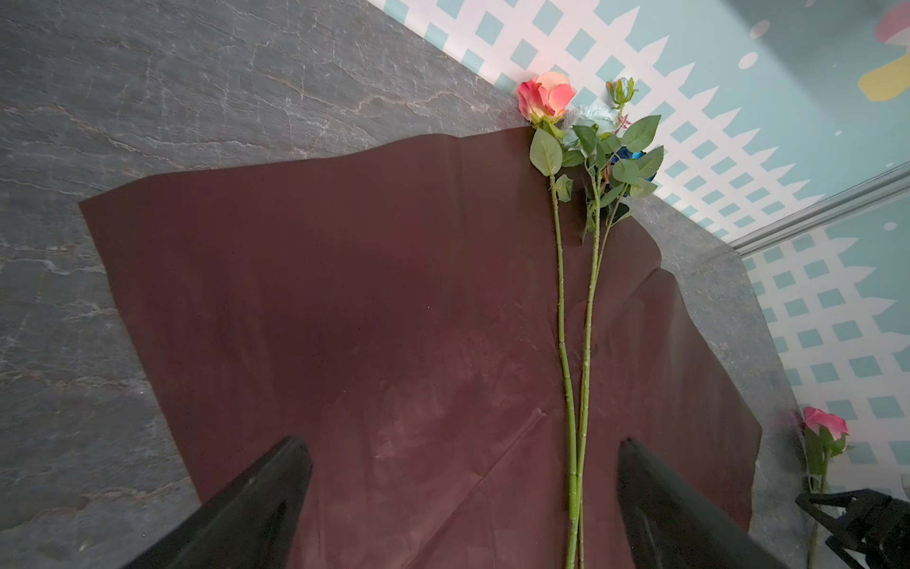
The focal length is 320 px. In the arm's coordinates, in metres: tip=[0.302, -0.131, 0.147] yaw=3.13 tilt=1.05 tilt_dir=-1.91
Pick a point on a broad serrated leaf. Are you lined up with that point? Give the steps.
Broad serrated leaf: at (545, 147)
Spot straight below the gripper: (350, 459)
Error right in the image ≈ 0.191 m
Error up in the image ≈ 0.335 m
Image right, in the arm's axes = (cos(yaw), sin(yaw)) = (cos(3.13), sin(3.13)) = (-1.000, 0.012)
Image up, in the arm's axes = (-sin(yaw), cos(yaw)) = (-0.012, -1.000)
Move = error right * image right + error up * image up = 0.191 * (-1.000, 0.012) + 0.335 * (-0.012, -1.000) = (-0.195, -0.333) m
New position = tip + move = (0.302, -0.131) + (-0.195, -0.333) = (0.107, -0.464) m
Length of the move = sqrt((-0.195)^2 + (-0.333)^2) = 0.386 m
Lined up (within 0.02 m)? 0.386 >= 0.02, so no
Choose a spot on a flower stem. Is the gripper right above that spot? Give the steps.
Flower stem: at (554, 198)
Spot straight below the gripper: (350, 459)
Error right in the image ≈ 0.212 m
Error up in the image ≈ 0.275 m
Image right, in the arm's axes = (cos(yaw), sin(yaw)) = (cos(3.13), sin(3.13)) = (-1.000, 0.012)
Image up, in the arm's axes = (-sin(yaw), cos(yaw)) = (-0.012, -1.000)
Move = error right * image right + error up * image up = 0.212 * (-1.000, 0.012) + 0.275 * (-0.012, -1.000) = (-0.215, -0.272) m
New position = tip + move = (0.302, -0.131) + (-0.215, -0.272) = (0.087, -0.403) m
Length of the move = sqrt((-0.215)^2 + (-0.272)^2) = 0.347 m
Lined up (within 0.02 m)? 0.347 >= 0.02, so no
